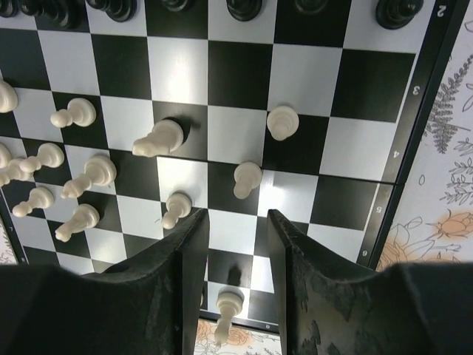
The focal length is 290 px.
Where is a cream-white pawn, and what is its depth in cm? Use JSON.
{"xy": [41, 199], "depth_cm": 19.7}
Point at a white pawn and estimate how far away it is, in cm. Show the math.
Location: (81, 112)
Edge pixels: (53, 113), (95, 111)
Span in the image = sqrt((95 - 53)^2 + (113 - 111)^2) = 42 px
Physical span ≈ 2.1 cm
Depth = focal length * physical span / span in the image = 290 * 2.1 / 42 = 14.5 cm
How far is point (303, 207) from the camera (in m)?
0.170
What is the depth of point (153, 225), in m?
0.197
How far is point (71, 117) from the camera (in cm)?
15.3
